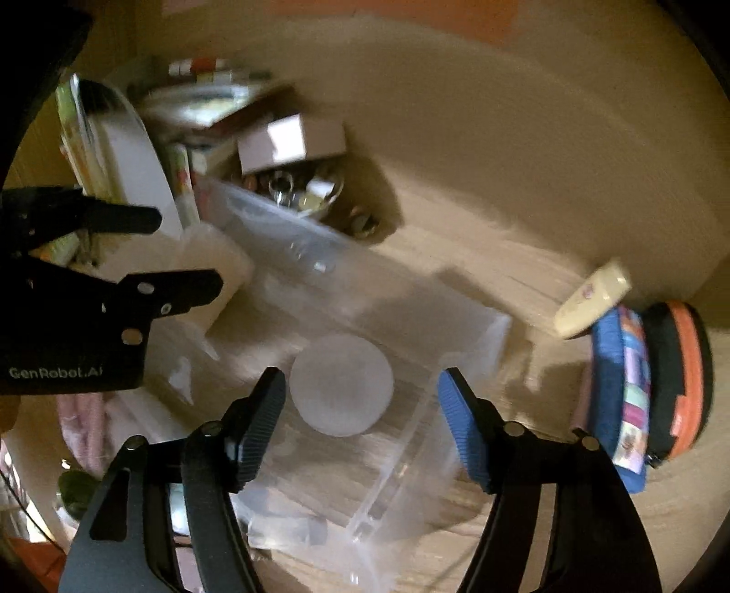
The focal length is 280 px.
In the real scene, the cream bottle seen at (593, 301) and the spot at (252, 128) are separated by 0.348 metres, point to point.
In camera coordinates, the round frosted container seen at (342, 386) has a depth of 0.167 metres.
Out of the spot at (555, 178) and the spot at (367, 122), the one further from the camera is the spot at (367, 122).
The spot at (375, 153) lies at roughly 0.239 metres from the camera.
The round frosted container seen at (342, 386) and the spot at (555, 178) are 0.236 metres apart.
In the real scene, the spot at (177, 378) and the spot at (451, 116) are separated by 0.302 metres, point to point.
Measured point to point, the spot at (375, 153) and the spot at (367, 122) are 0.033 metres apart.
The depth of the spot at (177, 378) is 0.180 metres.
